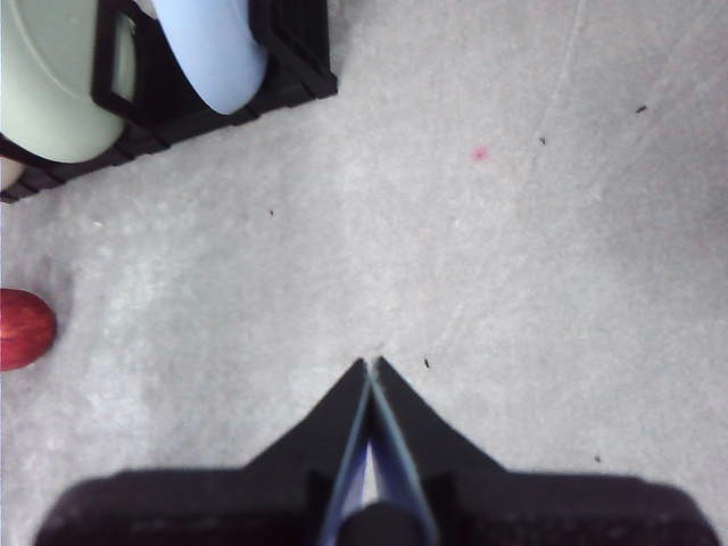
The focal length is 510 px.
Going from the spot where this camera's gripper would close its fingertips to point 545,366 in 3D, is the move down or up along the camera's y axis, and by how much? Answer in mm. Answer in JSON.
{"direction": "down", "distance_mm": 26}

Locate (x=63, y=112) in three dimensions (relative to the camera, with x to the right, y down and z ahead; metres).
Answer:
(-0.211, -0.109, 0.351)

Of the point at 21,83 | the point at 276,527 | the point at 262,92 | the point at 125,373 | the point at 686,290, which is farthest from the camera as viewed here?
the point at 125,373

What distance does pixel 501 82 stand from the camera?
1.041 feet

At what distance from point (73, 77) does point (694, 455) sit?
0.442 m

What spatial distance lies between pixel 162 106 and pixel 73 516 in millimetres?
428

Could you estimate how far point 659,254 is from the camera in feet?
0.865

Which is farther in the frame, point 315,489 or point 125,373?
point 125,373

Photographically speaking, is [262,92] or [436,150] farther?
[262,92]

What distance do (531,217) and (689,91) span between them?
0.101 m

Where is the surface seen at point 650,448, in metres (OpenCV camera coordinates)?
(0.135, 0.087, 0.252)

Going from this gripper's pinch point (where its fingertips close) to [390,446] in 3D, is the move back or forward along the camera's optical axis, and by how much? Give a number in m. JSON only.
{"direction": "back", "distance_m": 0.038}

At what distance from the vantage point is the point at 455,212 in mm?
317

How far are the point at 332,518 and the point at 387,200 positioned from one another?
27.7 cm

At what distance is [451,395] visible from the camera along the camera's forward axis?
30.0cm

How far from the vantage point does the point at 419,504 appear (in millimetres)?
76

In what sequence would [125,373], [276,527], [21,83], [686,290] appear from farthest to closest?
[125,373]
[21,83]
[686,290]
[276,527]

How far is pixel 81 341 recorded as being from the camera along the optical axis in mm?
452

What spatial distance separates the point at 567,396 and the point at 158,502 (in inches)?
10.07

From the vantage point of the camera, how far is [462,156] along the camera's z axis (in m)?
0.321

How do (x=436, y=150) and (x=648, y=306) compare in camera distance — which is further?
(x=436, y=150)

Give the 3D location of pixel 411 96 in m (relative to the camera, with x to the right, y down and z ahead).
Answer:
(0.026, -0.118, 0.345)

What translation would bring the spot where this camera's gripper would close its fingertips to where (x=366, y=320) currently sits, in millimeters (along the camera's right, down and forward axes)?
(-4, 6, 199)

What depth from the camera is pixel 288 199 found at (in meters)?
0.377

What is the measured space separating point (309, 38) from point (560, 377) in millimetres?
273

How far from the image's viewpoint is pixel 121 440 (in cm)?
41.1

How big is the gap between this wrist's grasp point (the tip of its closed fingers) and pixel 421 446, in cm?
4.7
